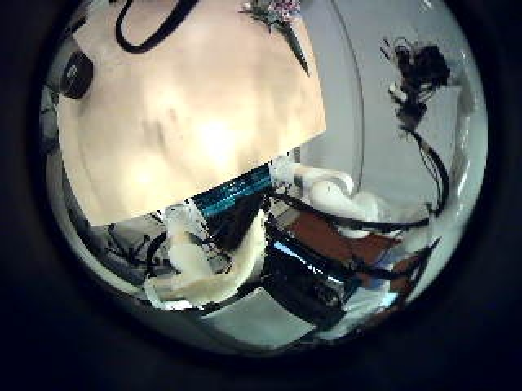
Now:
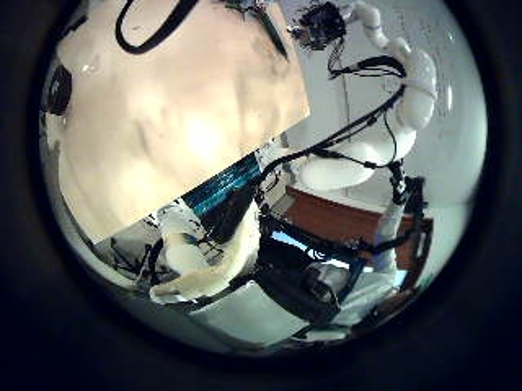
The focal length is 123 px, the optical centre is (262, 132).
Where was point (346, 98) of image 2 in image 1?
[363, 116]
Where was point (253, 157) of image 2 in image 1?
[266, 168]
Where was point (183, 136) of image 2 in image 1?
[202, 140]
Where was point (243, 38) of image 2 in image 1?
[267, 50]
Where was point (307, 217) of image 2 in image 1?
[310, 232]
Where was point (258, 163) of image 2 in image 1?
[270, 174]
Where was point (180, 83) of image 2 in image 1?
[204, 90]
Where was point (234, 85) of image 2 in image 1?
[255, 97]
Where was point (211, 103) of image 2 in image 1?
[232, 112]
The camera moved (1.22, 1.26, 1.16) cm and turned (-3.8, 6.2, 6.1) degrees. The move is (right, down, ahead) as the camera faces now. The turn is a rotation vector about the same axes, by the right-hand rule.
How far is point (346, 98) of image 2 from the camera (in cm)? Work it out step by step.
Match in image 1: (363, 116)
Lens distortion: too large to triangulate
Depth ≈ 90.3 cm
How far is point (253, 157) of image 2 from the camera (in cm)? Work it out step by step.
Match in image 1: (266, 168)
Lens distortion: small
Corrected for the turn = (266, 168) rotated by (3.8, -6.2, -6.1) degrees = (256, 159)
Disparity in x = 256 - 253 = 3 px, too small to triangulate
Depth ≈ 51.4 cm
